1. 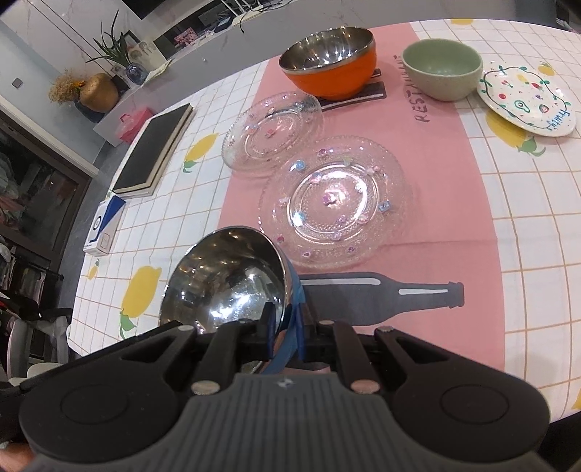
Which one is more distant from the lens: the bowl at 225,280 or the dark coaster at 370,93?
dark coaster
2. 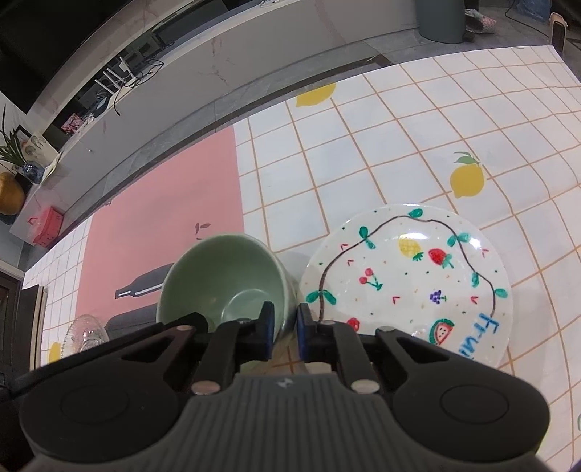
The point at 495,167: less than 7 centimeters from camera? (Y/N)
N
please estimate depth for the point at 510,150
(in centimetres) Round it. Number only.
17
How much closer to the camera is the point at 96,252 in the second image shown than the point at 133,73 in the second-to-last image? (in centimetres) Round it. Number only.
104
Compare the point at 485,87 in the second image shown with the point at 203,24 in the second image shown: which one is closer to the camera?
point at 485,87 in the second image shown
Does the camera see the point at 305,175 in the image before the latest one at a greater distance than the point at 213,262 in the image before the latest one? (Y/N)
Y
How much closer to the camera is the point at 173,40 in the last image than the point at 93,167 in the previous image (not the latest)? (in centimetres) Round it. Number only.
92
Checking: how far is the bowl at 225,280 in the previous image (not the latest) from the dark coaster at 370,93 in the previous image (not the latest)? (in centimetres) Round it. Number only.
28
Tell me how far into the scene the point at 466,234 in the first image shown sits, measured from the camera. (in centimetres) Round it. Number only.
19
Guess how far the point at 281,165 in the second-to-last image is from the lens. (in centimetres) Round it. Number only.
31
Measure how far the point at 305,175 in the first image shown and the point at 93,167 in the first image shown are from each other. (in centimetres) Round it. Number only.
248
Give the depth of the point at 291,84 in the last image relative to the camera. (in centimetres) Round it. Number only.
98
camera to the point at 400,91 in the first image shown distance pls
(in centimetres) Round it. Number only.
28
